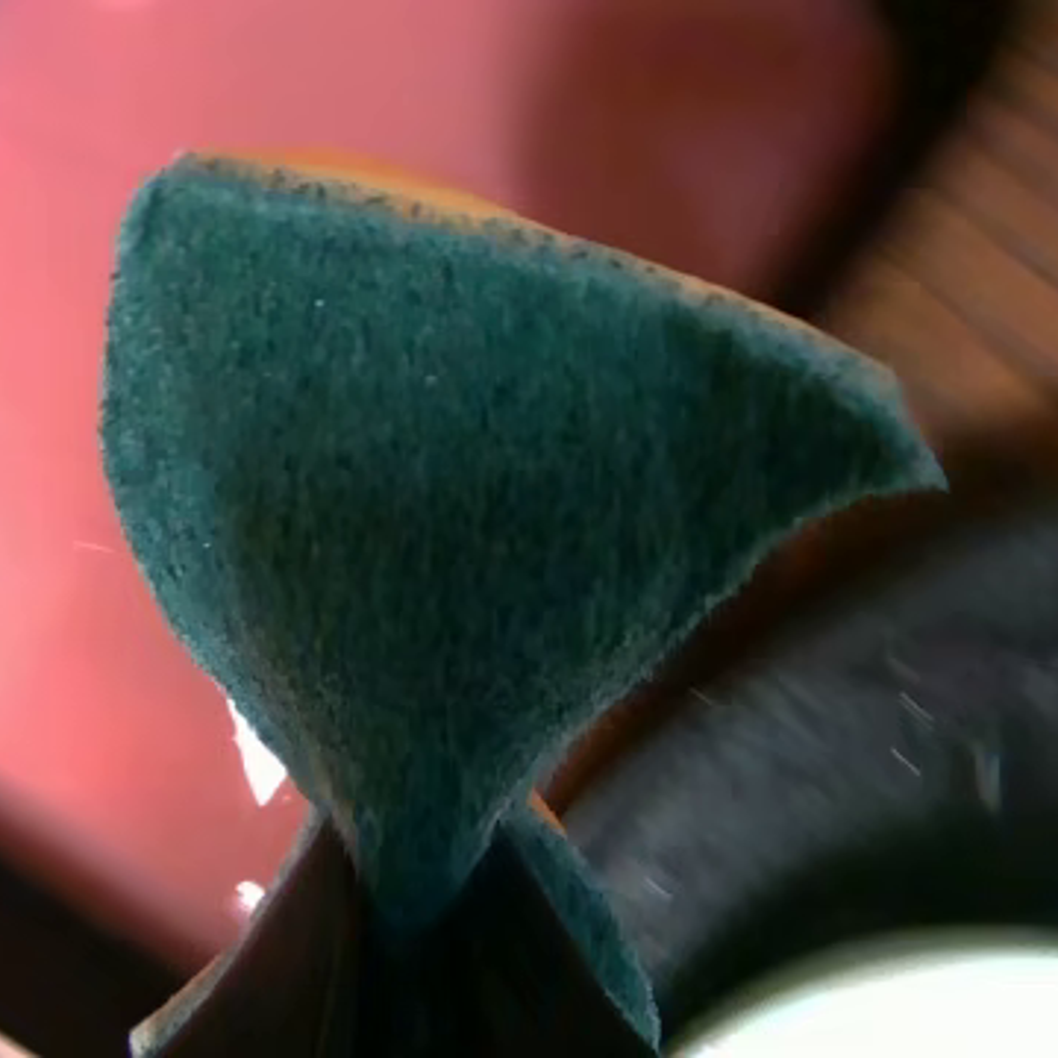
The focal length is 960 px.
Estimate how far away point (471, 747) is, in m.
0.075
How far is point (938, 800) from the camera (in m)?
0.205
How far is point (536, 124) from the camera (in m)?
0.187
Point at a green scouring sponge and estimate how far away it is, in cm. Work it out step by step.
Pixel: (471, 442)
Edge pixels: (349, 852), (572, 242)
Apparent span = √((572 - 349)² + (852 - 242)²) = 649 px
Actual span ≈ 5.1 cm
Depth = focal length · actual span / apparent span = 960 · 5.1 / 649 = 7.5 cm
